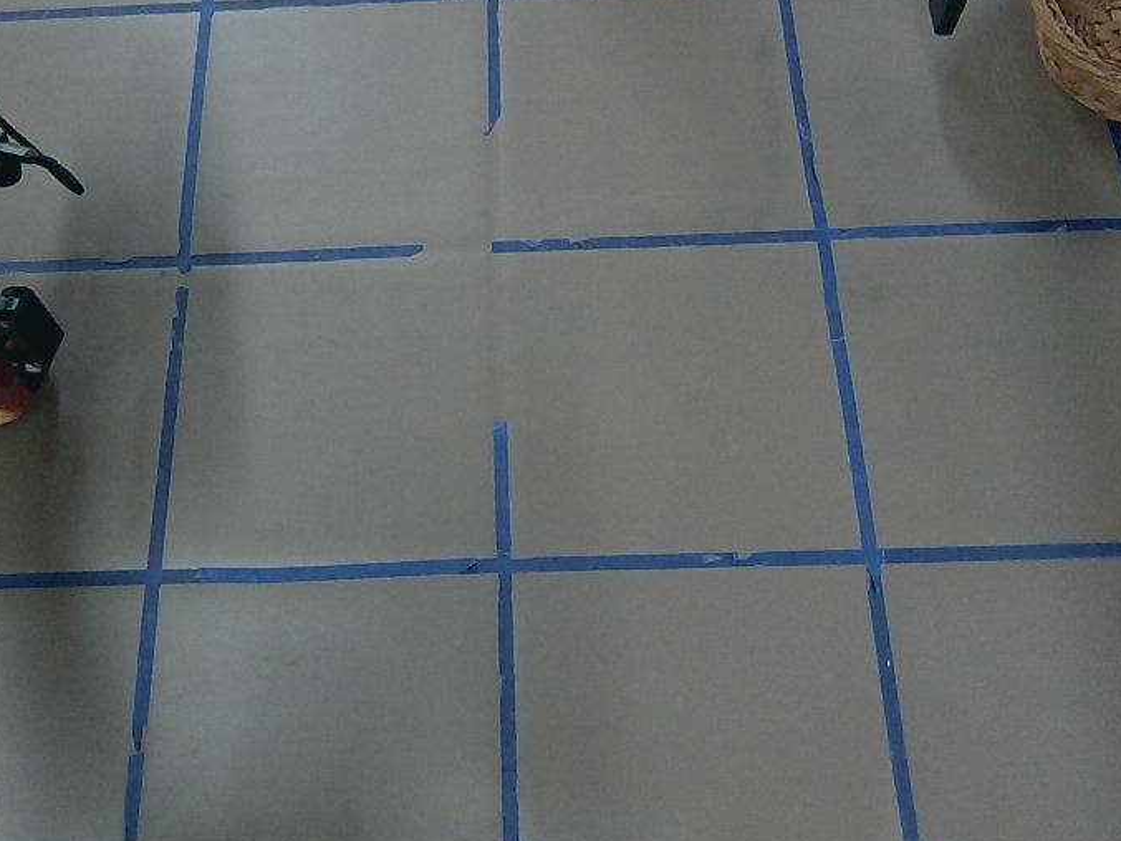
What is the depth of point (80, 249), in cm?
90.4
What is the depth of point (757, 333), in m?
0.844
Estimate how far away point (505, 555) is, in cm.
79.0
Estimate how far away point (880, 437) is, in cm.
80.7
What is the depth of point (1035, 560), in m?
0.769
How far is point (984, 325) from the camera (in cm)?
83.7
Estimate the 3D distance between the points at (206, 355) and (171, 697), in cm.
24.1
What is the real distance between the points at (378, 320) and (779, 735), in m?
0.392
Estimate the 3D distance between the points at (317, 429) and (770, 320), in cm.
33.9
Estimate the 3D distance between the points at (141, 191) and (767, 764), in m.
0.613
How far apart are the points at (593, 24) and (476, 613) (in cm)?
48.1
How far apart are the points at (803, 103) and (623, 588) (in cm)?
40.9
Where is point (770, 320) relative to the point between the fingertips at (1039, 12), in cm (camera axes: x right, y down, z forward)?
-4.7, 15.9, 30.5
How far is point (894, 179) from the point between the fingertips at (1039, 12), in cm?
35.8
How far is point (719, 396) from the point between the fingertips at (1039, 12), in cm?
36.8
